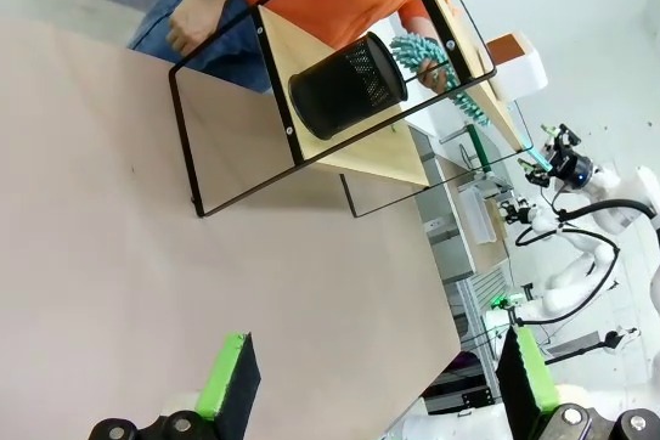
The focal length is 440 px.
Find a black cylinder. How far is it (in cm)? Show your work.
Pixel: (357, 82)
Opposite edges: (296, 112), (396, 61)
Apparent size = √((396 − 296)² + (112 − 61)²) = 112 px
True size ≈ 11.0 cm
Depth = focal length × true size ÷ apparent size = 440 × 11.0 ÷ 112 = 43.2 cm
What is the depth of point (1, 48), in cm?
35.2
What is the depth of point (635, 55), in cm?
257.6
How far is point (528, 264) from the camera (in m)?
2.670
